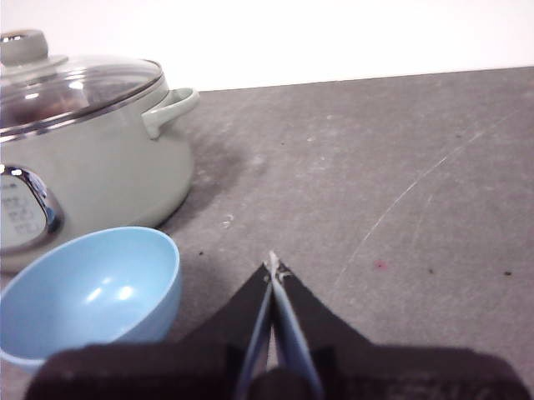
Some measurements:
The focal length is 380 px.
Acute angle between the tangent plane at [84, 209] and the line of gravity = 1 deg
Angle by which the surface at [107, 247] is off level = 68 deg
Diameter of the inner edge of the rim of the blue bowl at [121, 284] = 0.114 m
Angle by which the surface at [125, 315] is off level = 7 deg
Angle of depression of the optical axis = 32 deg
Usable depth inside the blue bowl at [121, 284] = 0.047 m
